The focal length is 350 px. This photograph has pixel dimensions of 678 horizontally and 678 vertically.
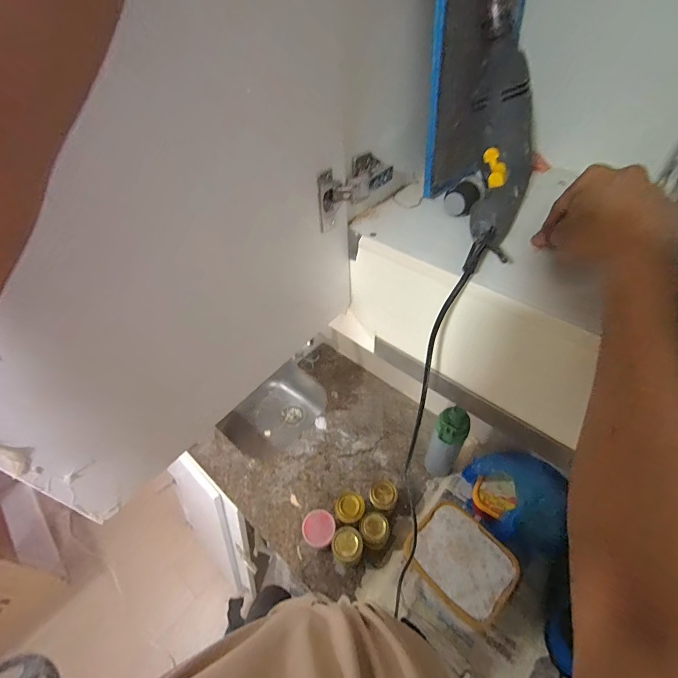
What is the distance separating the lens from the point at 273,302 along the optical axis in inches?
16.03

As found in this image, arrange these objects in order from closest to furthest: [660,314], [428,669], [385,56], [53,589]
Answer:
[660,314], [385,56], [428,669], [53,589]

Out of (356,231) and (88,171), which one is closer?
(88,171)

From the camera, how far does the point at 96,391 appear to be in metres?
0.297

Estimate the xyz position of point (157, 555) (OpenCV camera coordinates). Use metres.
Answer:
(-0.940, 1.121, 1.823)

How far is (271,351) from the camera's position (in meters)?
0.421

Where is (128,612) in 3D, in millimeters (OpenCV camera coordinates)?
(-979, 1273, 1640)

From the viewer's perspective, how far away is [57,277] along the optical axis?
0.232 m

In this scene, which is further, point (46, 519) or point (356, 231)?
point (46, 519)

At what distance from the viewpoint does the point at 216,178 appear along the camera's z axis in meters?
0.304

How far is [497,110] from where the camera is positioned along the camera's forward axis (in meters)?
0.374

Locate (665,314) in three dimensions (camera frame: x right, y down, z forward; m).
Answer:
(0.227, -0.017, 0.244)

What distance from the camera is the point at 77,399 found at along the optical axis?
0.936 feet

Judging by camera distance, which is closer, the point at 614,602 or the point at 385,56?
the point at 614,602

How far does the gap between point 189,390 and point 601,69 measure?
0.801 metres

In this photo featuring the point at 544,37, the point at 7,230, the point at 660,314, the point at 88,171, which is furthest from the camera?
the point at 544,37

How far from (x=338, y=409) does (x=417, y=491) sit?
0.350 m

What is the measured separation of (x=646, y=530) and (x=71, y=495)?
42.3 centimetres

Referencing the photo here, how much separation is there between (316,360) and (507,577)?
85.8 centimetres

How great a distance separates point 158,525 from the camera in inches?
75.81

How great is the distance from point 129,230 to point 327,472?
3.038ft

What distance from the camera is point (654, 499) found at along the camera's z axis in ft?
0.764

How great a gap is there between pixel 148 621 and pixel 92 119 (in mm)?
2137
